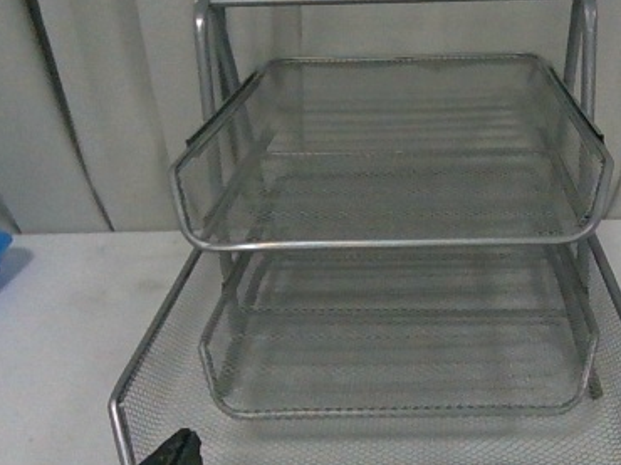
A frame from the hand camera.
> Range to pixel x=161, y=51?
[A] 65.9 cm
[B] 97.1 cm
[A]
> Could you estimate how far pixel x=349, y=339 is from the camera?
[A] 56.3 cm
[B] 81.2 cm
[A]
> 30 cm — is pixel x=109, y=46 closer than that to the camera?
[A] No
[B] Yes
[A]
